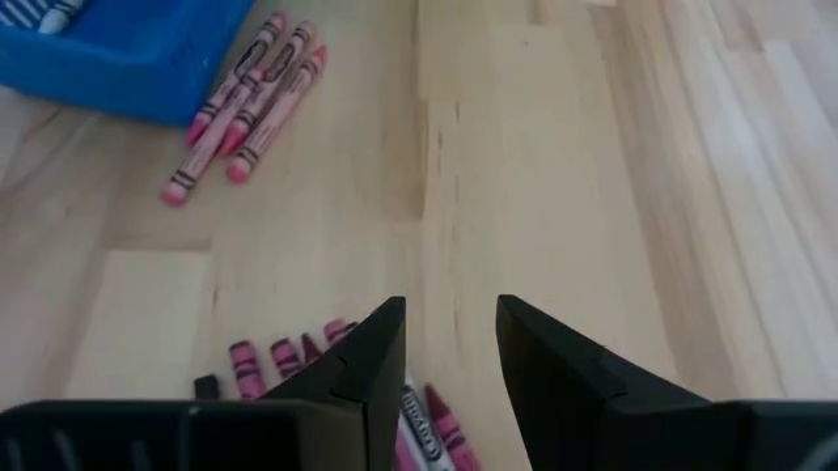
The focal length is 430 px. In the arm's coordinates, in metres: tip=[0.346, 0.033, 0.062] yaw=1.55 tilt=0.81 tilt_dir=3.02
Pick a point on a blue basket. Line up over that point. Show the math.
Blue basket: pixel (128, 64)
Going straight down, the gripper lands at: (423, 358)
Offset right in the picture ≈ -0.114 m
Offset up in the picture ≈ 0.090 m
Picture right, in the arm's axes = (cos(yaw), sin(yaw)) = (cos(1.55), sin(1.55)) = (0.021, 1.000)
Picture up, in the arm's axes = (-sin(yaw), cos(yaw)) = (-1.000, 0.021)
Move = offset right × picture right + offset up × picture up = -0.114 × (0.021, 1.000) + 0.090 × (-1.000, 0.021) = (-0.092, -0.112) m
Target = tip + move = (0.346, 0.033) + (-0.092, -0.112) = (0.254, -0.079) m
Length of the move = √((-0.092)² + (-0.112)²) = 0.145 m
Lined up before moving (within 0.02 m)? 0.145 ≥ 0.02, so no
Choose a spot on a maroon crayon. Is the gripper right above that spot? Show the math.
Maroon crayon: pixel (242, 352)
Going straight down, the gripper lands at: (423, 358)
Offset right in the picture ≈ -0.070 m
Offset up in the picture ≈ -0.001 m
Picture right, in the arm's axes = (cos(yaw), sin(yaw)) = (cos(1.55), sin(1.55)) = (0.021, 1.000)
Picture up, in the arm's axes = (-sin(yaw), cos(yaw)) = (-1.000, 0.021)
Move = offset right × picture right + offset up × picture up = -0.070 × (0.021, 1.000) + (-0.001) × (-1.000, 0.021) = (0.000, -0.070) m
Target = tip + move = (0.346, 0.033) + (0.000, -0.070) = (0.346, -0.037) m
Length of the move = √(0.000² + (-0.070)²) = 0.070 m
Lined up (within 0.02 m)? 0.070 ≥ 0.02, so no
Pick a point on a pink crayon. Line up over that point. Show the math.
Pink crayon: pixel (242, 124)
Going straight down, the gripper lands at: (423, 358)
Offset right in the picture ≈ -0.087 m
Offset up in the picture ≈ 0.103 m
Picture right, in the arm's axes = (cos(yaw), sin(yaw)) = (cos(1.55), sin(1.55)) = (0.021, 1.000)
Picture up, in the arm's axes = (-sin(yaw), cos(yaw)) = (-1.000, 0.021)
Move = offset right × picture right + offset up × picture up = -0.087 × (0.021, 1.000) + 0.103 × (-1.000, 0.021) = (-0.105, -0.085) m
Target = tip + move = (0.346, 0.033) + (-0.105, -0.085) = (0.241, -0.052) m
Length of the move = √((-0.105)² + (-0.085)²) = 0.135 m
Lined up before moving (within 0.02 m)? 0.135 ≥ 0.02, so no
